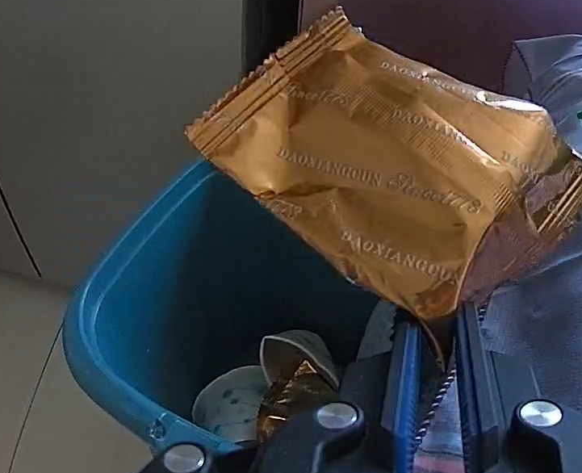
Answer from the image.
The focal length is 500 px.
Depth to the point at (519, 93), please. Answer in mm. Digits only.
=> 461
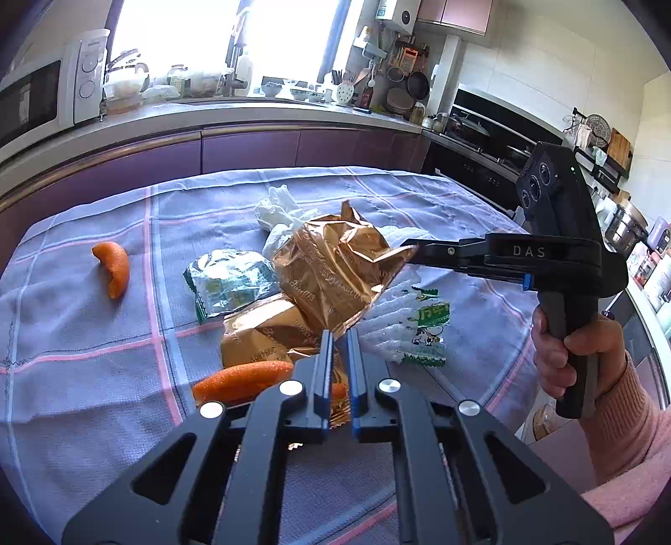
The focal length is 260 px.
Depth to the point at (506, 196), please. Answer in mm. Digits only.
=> 1286
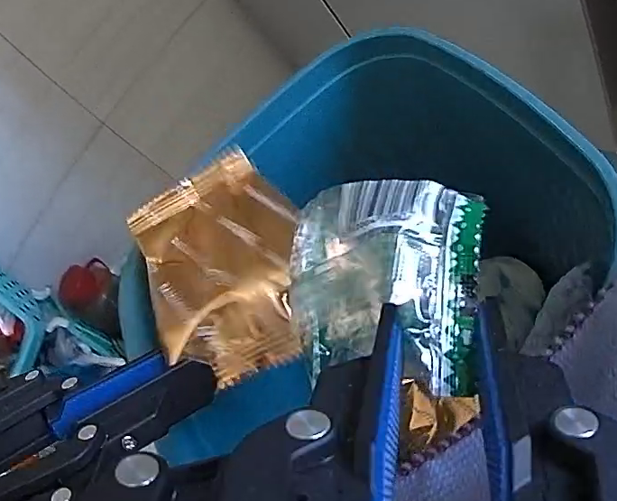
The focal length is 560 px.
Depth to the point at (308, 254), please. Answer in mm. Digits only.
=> 146
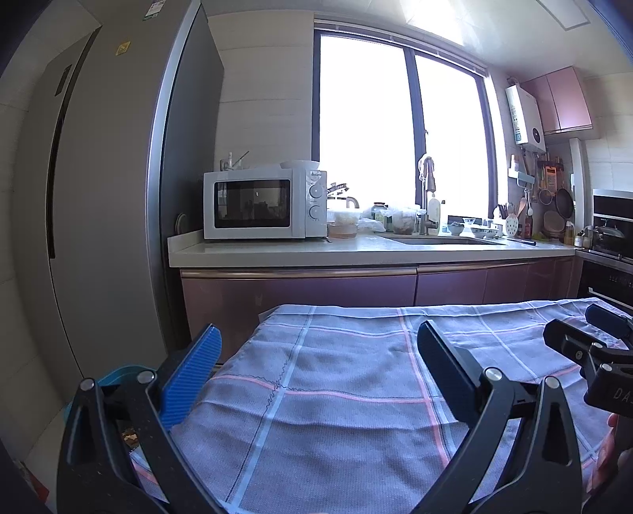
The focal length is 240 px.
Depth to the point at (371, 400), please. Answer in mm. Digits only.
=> 227
